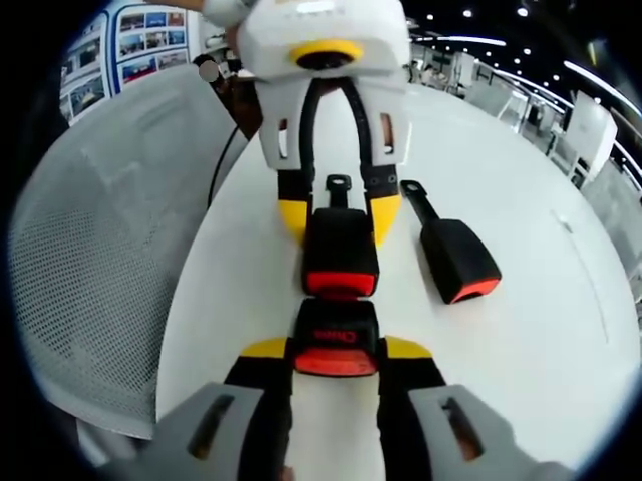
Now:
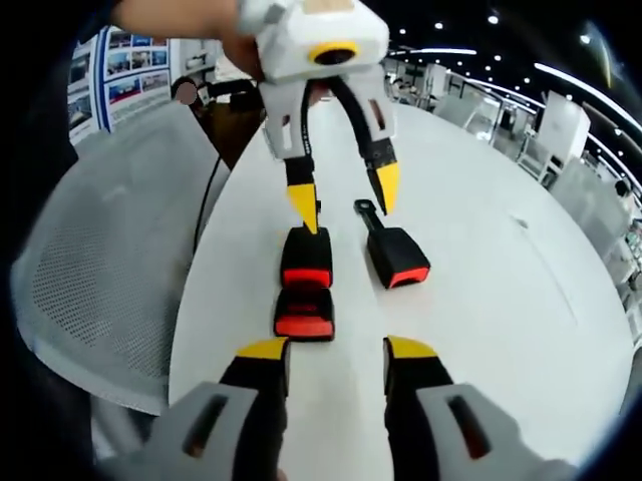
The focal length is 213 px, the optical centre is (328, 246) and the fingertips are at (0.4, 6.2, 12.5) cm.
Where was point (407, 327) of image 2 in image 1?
[470, 351]
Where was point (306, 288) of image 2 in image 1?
[339, 296]
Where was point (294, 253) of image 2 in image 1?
[319, 248]
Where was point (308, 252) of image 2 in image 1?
[340, 246]
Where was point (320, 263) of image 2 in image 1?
[357, 263]
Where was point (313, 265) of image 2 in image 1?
[347, 266]
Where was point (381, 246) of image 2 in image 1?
[442, 243]
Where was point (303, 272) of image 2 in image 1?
[334, 275]
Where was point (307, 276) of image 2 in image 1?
[339, 281]
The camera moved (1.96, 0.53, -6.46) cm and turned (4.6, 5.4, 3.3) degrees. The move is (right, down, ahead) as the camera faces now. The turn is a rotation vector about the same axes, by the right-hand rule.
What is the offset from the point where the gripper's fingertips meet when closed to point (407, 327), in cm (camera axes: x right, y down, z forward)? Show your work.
Same point in image 1: (470, 351)
Lens distortion: too large to triangulate
Depth by eye ≈ 18.4 cm
Right of the camera ≈ 7.6 cm
Down from the camera ≈ 7.8 cm
Offset = (right, down, depth) - fingertips = (7.6, 7.8, 18.4) - (0.4, 6.2, 12.5) = (7.2, 1.6, 5.9) cm
Between the fingers? no
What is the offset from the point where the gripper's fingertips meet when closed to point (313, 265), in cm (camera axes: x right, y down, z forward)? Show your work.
Same point in image 1: (347, 266)
Lens distortion: small
Without the rotation = (347, 266) rotated by (-4.6, -5.4, -3.3) degrees = (329, 283)
Disparity in y = 283 - 265 = 18 px
Pixels from centre = 283 - 246 = 37 px
Depth = (focal length × move down - pixels from centre × move ahead) / disparity = (213 × 0.53 - 37 × (-6.46)) / 18 = (112.89 - (-239.02)) / 18 = 351.91 / 18 = 19.6 cm
Right of the camera = (x - centre x) × depth / focal length = (313 - 328) × 19.6 / 213 = -1.4 cm
Down from the camera = (y - centre y) × depth / focal length = (265 - 246) × 19.6 / 213 = 1.7 cm
Offset = (right, down, depth) - fingertips = (-1.4, 1.7, 19.6) - (0.4, 6.2, 12.5) = (-1.8, -4.5, 7.1) cm
Between the fingers? no
